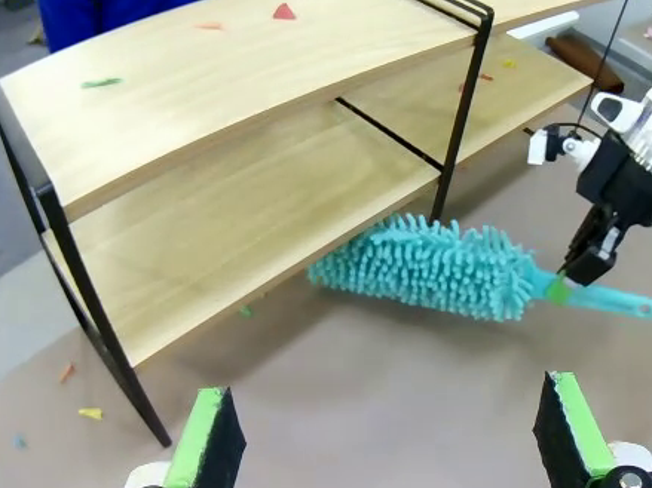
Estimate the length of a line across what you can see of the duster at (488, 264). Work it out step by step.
Physical size: about 10.1 cm
Opposite edges: (477, 319), (495, 231)
Size in the image = sqrt((495 - 477)^2 + (319 - 231)^2) = 90 px
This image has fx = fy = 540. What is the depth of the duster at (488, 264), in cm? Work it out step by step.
Depth = focal length * physical size / size in the image = 540 * 10.1 / 90 = 60.6 cm
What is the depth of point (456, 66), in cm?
78.3
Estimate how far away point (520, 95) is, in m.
0.753
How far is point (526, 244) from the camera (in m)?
0.785
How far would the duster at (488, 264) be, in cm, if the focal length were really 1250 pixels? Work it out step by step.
Depth = focal length * physical size / size in the image = 1250 * 10.1 / 90 = 140.3 cm
